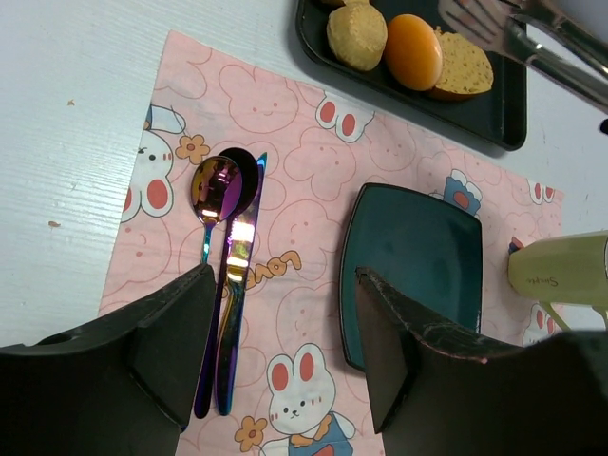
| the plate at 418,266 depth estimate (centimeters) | 38 |
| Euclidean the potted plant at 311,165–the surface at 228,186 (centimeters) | potted plant not visible |
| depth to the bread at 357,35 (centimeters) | 35 |
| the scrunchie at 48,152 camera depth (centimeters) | not in this picture |
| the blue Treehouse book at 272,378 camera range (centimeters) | no blue Treehouse book visible |
